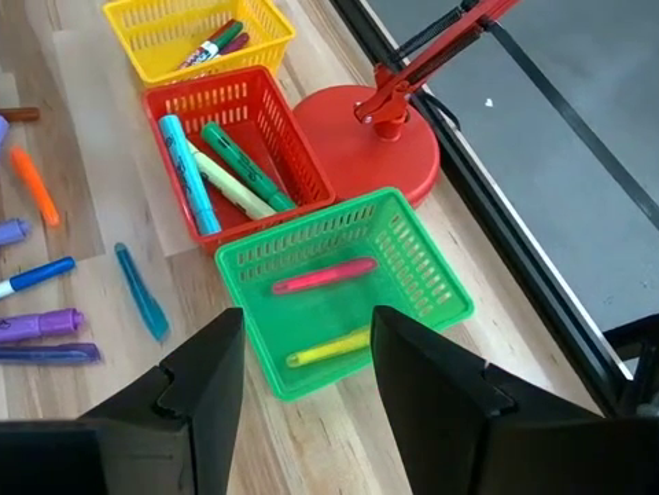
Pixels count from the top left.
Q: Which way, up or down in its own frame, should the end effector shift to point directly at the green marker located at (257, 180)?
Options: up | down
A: down
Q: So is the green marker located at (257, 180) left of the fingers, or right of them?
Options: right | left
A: left
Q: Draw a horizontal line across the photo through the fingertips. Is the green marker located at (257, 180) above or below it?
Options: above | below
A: above
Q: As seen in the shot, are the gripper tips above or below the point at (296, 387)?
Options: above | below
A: above
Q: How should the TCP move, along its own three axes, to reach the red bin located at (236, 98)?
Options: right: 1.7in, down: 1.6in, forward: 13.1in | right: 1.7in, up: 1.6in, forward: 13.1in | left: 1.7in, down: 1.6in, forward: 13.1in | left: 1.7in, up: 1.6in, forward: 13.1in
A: left: 1.7in, up: 1.6in, forward: 13.1in
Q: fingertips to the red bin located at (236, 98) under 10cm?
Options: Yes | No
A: No
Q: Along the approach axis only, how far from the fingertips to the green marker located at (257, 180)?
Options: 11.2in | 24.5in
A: 11.2in
